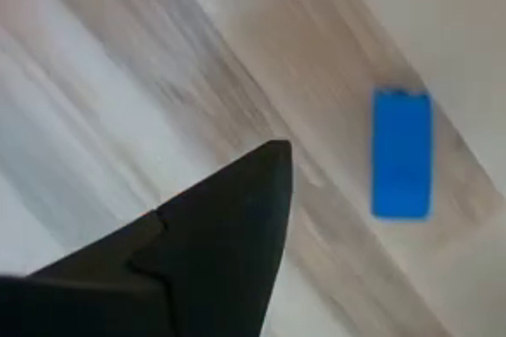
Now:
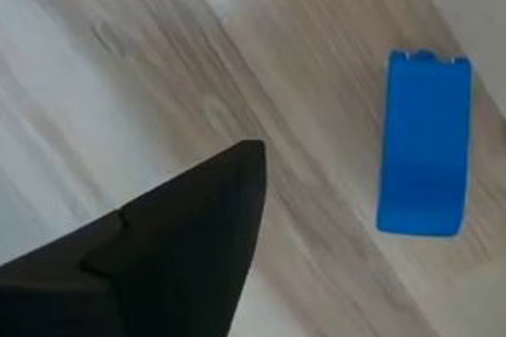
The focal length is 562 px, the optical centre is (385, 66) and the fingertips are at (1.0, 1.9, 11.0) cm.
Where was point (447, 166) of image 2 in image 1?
[418, 170]
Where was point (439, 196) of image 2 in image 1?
[413, 191]
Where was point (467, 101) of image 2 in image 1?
[429, 123]
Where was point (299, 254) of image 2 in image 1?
[313, 239]
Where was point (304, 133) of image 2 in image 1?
[314, 150]
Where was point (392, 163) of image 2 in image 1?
[380, 170]
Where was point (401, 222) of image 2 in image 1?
[388, 212]
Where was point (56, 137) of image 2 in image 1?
[132, 165]
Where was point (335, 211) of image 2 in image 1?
[339, 206]
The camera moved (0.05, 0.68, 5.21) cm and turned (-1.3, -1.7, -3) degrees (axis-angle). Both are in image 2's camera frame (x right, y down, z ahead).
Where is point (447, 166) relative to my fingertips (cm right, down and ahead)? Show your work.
Match in image 1: (418, 170)
Lens distortion: small
With the camera's turn undone = (418, 170) rotated by (1.3, 1.7, 3) degrees = (429, 159)
Disparity in x = 429 − 447 = -18 px
Pixels from centre = 429 − 385 = 44 px
Depth = (focal length × move right − pixels from centre × move ahead) / disparity = (562 × 0.05 − 44 × 5.21) / (-18) = (28.1 − 229.24) / (-18) = -201.14 / (-18) = 11.2 cm
Right of the camera = (x − centre x) × depth / focal length = (447 − 385) × 11.2 / 562 = 1.2 cm
Down from the camera = (y − centre y) × depth / focal length = (166 − 66) × 11.2 / 562 = 2.0 cm
From the fingertips = (right, down, depth) − fingertips = (1.2, 2.0, 11.2) − (1.0, 1.9, 11.0) = (0.2, 0.1, 0.2) cm
Between the fingers? yes
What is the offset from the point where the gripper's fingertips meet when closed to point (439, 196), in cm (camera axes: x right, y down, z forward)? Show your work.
Match in image 1: (413, 191)
Lens distortion: small
With the camera's turn undone = (413, 191) rotated by (1.3, 1.7, 3) degrees = (423, 180)
Disparity in x = 423 − 439 = -16 px
Pixels from centre = 423 − 385 = 38 px
Depth = (focal length × move right − pixels from centre × move ahead) / disparity = (562 × 0.05 − 38 × 5.21) / (-16) = (28.1 − 197.98) / (-16) = -169.88 / (-16) = 10.6 cm
Right of the camera = (x − centre x) × depth / focal length = (439 − 385) × 10.6 / 562 = 1.0 cm
Down from the camera = (y − centre y) × depth / focal length = (196 − 66) × 10.6 / 562 = 2.5 cm
From the fingertips = (right, down, depth) − fingertips = (1.0, 2.5, 10.6) − (1.0, 1.9, 11.0) = (0.0, 0.6, -0.4) cm
Between the fingers? yes
